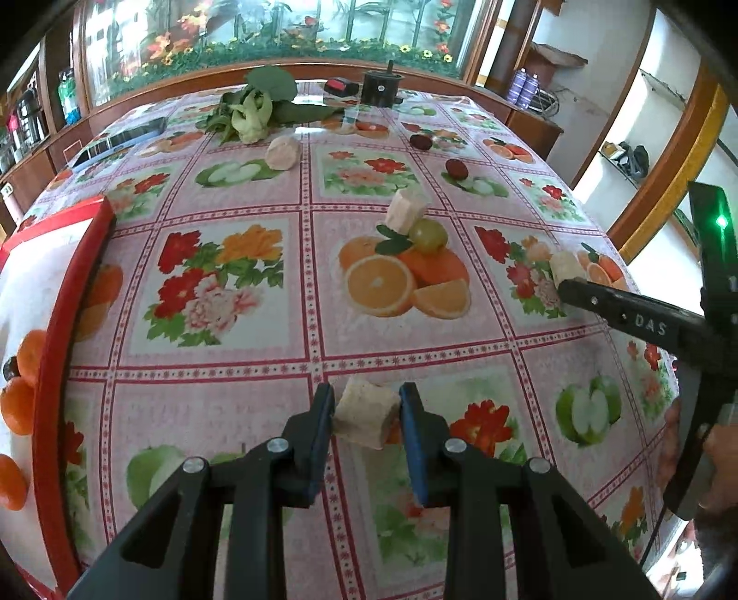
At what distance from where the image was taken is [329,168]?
0.765ft

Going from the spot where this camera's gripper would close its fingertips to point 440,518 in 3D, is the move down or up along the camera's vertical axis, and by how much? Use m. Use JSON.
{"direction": "down", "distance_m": 0.059}

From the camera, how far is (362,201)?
213 millimetres

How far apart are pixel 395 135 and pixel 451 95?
112.7cm

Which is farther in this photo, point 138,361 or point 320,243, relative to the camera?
point 320,243

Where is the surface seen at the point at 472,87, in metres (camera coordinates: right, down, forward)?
(0.507, -1.090, 0.943)

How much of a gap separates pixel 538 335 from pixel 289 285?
0.170m

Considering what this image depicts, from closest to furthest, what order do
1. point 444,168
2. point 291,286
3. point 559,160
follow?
point 291,286 < point 444,168 < point 559,160

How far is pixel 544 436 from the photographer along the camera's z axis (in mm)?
134

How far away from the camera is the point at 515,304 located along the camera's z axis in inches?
7.24

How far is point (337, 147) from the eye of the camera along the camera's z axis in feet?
0.860

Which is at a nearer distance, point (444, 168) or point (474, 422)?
point (474, 422)

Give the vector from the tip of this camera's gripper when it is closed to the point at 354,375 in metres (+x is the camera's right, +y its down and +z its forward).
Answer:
(-0.005, -0.006, 0.008)

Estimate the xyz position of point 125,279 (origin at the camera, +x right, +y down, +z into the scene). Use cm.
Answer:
(-16.5, -2.7, 14.2)

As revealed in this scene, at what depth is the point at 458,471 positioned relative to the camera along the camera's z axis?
2.64 inches

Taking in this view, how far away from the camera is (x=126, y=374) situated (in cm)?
11.3

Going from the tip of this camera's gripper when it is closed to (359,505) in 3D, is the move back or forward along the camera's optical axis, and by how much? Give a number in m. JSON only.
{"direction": "back", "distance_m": 0.025}

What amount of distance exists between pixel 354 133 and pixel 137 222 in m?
0.259

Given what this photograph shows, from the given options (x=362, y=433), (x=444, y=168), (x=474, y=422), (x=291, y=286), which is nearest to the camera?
(x=362, y=433)

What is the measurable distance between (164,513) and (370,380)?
109 millimetres

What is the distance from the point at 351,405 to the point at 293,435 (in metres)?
0.033

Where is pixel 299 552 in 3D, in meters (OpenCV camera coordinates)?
(-0.028, 0.101, 0.089)

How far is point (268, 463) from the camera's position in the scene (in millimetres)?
68

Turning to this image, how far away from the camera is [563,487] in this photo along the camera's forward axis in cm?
5.1

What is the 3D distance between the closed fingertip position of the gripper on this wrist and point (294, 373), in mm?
35

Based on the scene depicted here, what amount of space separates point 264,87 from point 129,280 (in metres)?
0.307

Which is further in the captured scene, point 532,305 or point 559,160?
point 559,160
